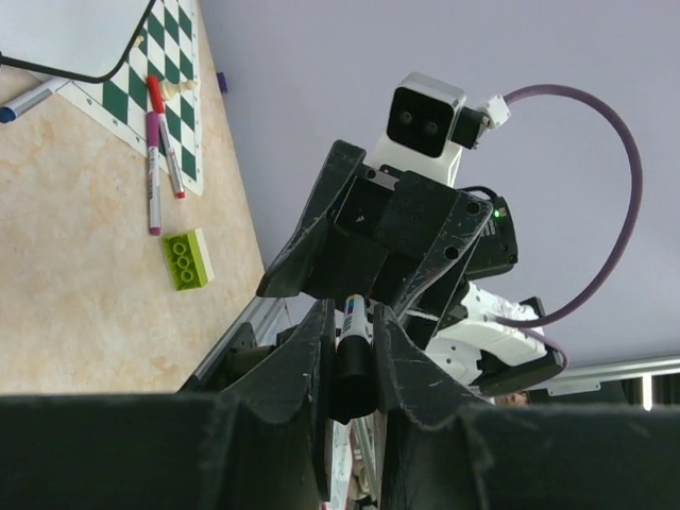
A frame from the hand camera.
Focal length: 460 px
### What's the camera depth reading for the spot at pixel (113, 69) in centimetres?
approximately 40.5 centimetres

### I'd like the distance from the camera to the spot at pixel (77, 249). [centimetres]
approximately 38.3 centimetres

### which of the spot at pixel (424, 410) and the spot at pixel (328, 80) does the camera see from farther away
the spot at pixel (328, 80)

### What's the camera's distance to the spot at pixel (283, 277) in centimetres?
approximately 24.5 centimetres

